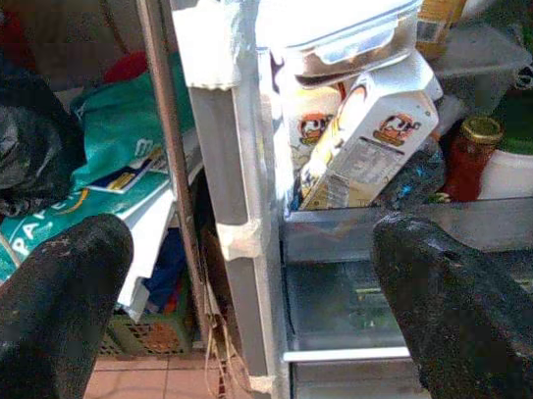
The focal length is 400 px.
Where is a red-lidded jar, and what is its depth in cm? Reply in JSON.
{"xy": [477, 139], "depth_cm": 39.1}
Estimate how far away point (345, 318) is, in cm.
49.1
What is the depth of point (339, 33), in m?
0.346
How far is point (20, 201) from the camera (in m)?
0.519
